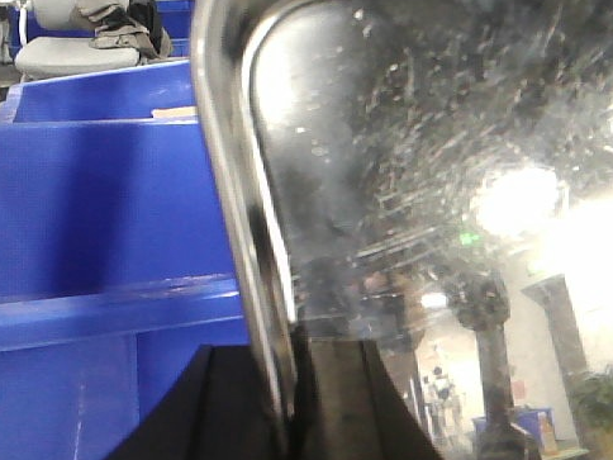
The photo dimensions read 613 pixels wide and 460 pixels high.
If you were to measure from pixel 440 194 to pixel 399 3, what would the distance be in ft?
0.154

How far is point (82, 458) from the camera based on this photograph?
0.982ft

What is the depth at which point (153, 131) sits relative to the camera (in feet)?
1.893

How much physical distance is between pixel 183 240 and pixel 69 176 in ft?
0.402

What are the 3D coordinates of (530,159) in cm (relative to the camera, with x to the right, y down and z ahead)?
(5.6, -1.8, 16.3)

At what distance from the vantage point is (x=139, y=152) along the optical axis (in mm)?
588

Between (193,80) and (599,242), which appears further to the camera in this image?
(599,242)

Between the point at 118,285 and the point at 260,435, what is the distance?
0.570 meters

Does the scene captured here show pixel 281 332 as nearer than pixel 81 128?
Yes

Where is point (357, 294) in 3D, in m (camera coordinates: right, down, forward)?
(0.012, 0.015, 0.152)

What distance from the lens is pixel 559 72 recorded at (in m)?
0.160

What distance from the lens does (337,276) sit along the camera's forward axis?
0.151 m

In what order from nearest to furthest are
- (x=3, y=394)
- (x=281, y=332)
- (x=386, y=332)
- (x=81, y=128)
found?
1. (x=281, y=332)
2. (x=386, y=332)
3. (x=3, y=394)
4. (x=81, y=128)

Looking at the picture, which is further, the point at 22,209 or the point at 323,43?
the point at 22,209

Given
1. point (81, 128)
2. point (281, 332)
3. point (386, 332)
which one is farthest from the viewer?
point (81, 128)

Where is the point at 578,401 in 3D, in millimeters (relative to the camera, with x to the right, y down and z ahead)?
(70, 44, 169)

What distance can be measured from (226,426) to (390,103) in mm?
91

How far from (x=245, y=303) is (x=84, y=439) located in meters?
0.206

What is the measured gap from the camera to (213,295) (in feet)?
0.927

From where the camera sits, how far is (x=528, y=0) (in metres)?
0.155

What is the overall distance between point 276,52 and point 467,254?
0.226 feet

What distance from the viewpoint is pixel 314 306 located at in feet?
0.486

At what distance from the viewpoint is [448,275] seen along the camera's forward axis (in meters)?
0.160
